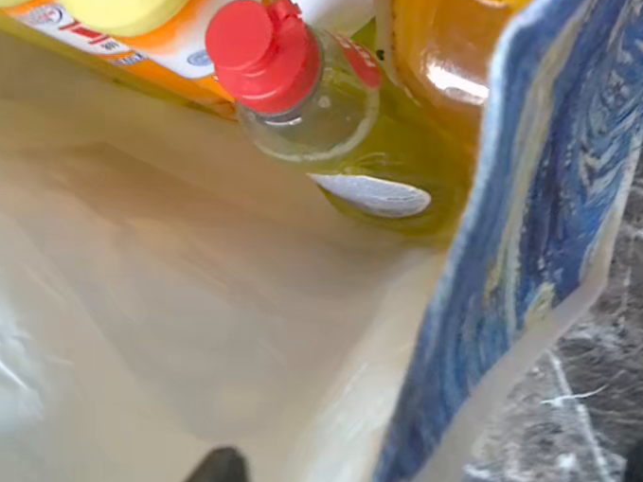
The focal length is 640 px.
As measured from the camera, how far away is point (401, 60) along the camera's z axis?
0.194m

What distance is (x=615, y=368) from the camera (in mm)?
328

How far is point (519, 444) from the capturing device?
1.129 feet

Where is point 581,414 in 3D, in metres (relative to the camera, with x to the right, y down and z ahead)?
(0.137, 0.083, 0.333)

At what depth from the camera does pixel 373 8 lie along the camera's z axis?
8.35 inches

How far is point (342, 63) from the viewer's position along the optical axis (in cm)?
19.6

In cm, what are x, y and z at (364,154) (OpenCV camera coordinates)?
(1.6, -2.9, 22.2)

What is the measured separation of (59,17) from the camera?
0.826 feet

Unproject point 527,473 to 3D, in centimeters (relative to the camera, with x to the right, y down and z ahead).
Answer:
(11.0, 11.1, 34.2)

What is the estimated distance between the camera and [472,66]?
0.178 meters

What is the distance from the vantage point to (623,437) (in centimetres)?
32.5

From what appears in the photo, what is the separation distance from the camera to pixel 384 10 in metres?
0.207
